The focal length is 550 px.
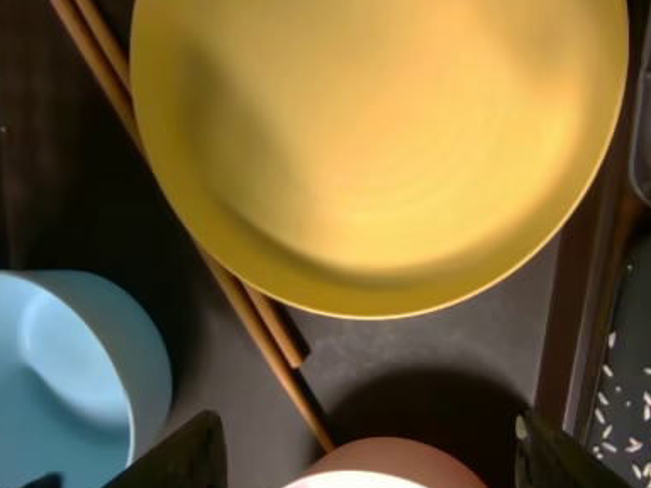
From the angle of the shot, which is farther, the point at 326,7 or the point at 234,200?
the point at 234,200

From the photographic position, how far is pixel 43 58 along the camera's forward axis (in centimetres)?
27.0

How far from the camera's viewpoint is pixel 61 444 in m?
0.30

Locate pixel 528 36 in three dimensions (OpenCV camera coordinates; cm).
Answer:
(7.2, -7.3, 19.1)

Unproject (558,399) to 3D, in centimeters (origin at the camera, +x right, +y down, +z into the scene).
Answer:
(9.5, 6.3, 21.6)

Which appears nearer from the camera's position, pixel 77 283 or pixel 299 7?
pixel 299 7

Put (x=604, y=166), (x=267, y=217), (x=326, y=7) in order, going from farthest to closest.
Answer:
(x=267, y=217) → (x=326, y=7) → (x=604, y=166)

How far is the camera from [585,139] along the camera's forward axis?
0.603 feet

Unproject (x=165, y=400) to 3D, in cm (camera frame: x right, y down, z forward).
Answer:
(-7.7, 7.6, 27.1)

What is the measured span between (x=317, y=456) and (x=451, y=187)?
14.3 cm

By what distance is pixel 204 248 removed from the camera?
236mm

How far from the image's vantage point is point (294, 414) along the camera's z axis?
26.0cm

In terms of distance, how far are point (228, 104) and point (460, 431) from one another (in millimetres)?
173

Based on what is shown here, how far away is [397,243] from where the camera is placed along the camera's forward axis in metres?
0.23

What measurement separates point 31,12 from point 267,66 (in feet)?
0.40

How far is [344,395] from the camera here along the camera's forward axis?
0.25 meters

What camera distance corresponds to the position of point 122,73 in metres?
0.25

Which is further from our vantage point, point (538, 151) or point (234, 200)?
point (234, 200)

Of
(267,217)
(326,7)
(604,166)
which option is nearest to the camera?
(604,166)

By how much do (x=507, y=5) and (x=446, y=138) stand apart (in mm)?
50

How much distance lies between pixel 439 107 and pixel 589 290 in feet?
0.30

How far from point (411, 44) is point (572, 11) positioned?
0.06m

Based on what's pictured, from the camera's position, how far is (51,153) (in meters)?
0.28
